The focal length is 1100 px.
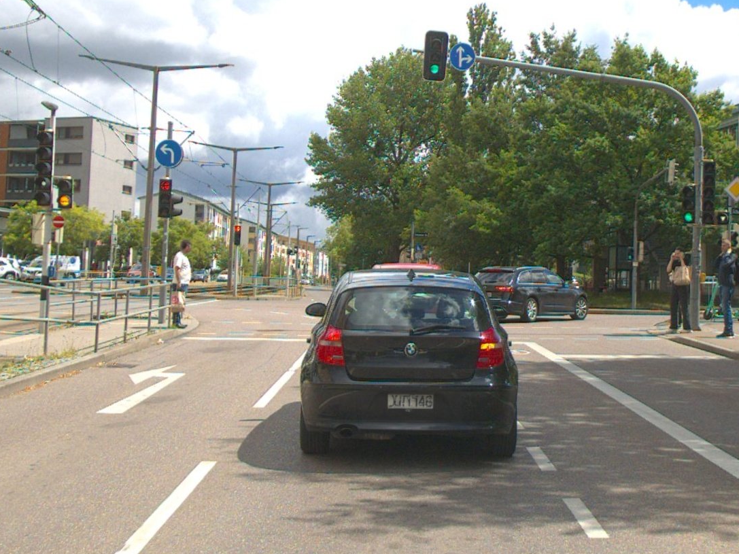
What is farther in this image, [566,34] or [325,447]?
[566,34]

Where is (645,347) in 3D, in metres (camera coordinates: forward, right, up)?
(19.78, 5.02, -1.22)

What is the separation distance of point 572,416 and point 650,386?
2992 mm

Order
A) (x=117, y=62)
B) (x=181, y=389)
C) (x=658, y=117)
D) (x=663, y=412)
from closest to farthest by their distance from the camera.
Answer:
(x=663, y=412) → (x=181, y=389) → (x=117, y=62) → (x=658, y=117)

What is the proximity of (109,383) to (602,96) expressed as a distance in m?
43.7

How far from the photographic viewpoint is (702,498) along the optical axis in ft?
23.8

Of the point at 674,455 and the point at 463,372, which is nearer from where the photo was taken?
the point at 463,372

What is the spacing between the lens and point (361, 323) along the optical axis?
7.93 m

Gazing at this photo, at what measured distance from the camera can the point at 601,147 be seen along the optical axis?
50371mm

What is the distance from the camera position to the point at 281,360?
1676cm

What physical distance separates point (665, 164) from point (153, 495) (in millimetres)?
46106

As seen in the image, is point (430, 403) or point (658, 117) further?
point (658, 117)

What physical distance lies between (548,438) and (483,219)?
49756 millimetres

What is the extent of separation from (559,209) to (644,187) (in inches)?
469

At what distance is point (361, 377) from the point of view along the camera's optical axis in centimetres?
778

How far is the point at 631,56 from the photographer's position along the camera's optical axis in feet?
173

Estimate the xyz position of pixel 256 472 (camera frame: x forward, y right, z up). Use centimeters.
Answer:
(792, -80, -133)

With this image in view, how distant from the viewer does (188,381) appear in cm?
1378

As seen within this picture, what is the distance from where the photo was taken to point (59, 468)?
8.12 m

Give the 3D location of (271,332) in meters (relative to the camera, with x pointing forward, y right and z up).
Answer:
(23.11, -2.04, -1.10)

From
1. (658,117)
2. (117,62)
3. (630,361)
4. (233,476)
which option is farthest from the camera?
(658,117)

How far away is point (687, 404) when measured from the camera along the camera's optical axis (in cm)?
1193

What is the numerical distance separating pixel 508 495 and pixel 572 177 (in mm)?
56599
